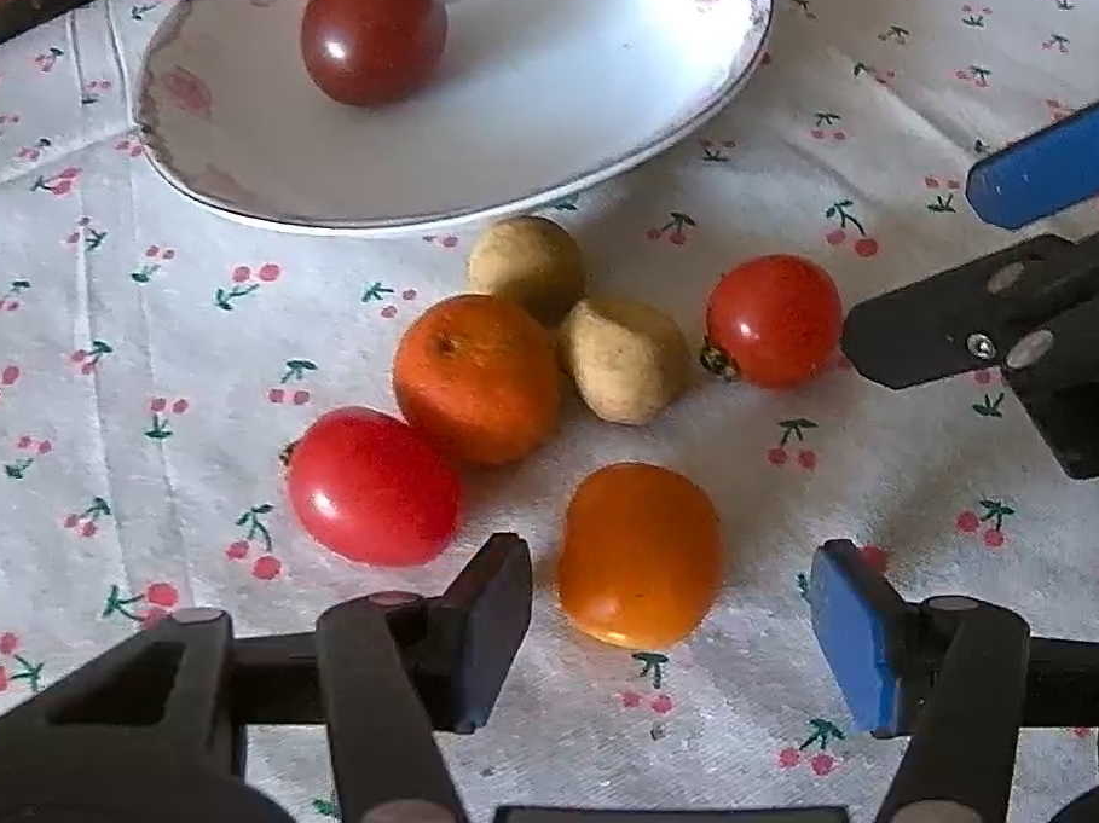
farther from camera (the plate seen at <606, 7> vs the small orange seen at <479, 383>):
plate
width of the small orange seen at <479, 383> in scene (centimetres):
3.5
